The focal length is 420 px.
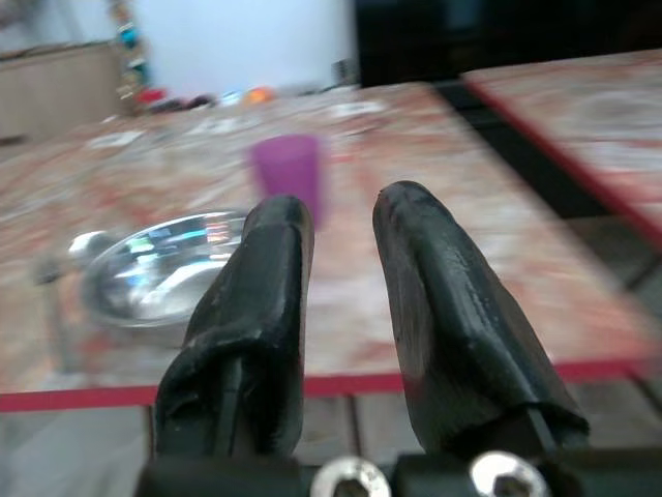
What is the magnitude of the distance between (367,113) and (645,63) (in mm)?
606

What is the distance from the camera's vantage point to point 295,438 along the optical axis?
83 mm

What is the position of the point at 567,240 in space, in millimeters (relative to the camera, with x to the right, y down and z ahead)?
(199, -3, 351)

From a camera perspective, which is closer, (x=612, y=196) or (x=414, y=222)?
(x=414, y=222)

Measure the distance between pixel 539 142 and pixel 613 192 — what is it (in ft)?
0.618

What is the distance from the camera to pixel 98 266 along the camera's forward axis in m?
0.309

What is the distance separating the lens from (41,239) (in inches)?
18.91

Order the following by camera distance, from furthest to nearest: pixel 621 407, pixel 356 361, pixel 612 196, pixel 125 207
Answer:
1. pixel 621 407
2. pixel 125 207
3. pixel 612 196
4. pixel 356 361

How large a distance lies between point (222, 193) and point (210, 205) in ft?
0.163

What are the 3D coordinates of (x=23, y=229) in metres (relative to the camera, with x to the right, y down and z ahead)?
(-0.387, -0.019, 0.527)

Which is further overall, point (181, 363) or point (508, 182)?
point (508, 182)

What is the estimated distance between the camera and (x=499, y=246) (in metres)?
0.352

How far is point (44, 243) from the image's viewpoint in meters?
0.467

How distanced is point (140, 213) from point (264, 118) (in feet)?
1.652

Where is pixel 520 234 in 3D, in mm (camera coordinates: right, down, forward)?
(167, -9, 367)

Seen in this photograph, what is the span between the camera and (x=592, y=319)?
26.5 centimetres

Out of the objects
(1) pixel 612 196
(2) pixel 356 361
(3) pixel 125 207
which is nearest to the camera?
(2) pixel 356 361

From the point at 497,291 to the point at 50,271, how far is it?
429 millimetres

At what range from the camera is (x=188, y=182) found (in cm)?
62.3

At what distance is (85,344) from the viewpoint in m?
0.286

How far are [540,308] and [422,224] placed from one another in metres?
0.242

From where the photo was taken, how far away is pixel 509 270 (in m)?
0.321
